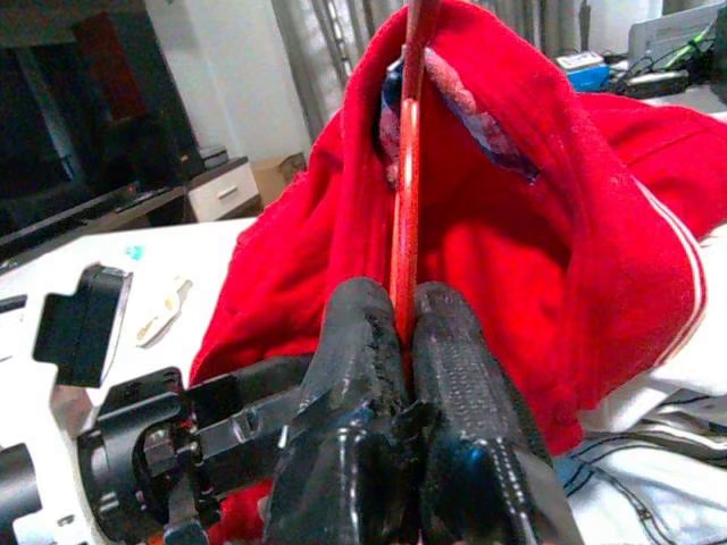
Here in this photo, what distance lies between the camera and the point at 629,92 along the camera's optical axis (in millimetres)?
1070

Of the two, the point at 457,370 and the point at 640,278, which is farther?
the point at 640,278

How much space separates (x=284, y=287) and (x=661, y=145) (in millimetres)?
196

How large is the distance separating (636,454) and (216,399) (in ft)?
0.661

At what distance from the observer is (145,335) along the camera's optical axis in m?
0.610

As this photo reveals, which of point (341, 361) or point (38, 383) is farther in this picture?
point (38, 383)

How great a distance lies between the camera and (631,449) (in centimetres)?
22.2

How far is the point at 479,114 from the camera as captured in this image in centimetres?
18.1

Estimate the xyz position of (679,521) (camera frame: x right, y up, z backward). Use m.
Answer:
(0.146, -0.119, -0.207)

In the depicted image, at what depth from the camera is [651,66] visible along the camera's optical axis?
112.0 cm

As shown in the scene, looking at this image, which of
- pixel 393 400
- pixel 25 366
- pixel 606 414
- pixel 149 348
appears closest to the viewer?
pixel 393 400

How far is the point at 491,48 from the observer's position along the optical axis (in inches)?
7.04

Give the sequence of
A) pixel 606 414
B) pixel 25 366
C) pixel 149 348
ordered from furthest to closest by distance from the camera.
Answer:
1. pixel 149 348
2. pixel 606 414
3. pixel 25 366

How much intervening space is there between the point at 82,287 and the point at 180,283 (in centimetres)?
61.7

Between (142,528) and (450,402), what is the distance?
5.58 inches

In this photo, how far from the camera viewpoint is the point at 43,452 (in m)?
0.145

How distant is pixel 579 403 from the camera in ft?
0.613

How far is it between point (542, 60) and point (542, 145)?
3.2 centimetres

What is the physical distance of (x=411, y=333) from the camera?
0.265ft

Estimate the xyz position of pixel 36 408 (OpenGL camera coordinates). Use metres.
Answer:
(-0.104, -0.047, -0.145)

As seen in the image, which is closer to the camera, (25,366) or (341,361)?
(341,361)

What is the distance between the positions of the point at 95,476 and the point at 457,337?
0.458 feet

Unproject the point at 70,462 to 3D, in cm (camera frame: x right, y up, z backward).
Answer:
(-9.5, -6.6, -14.8)
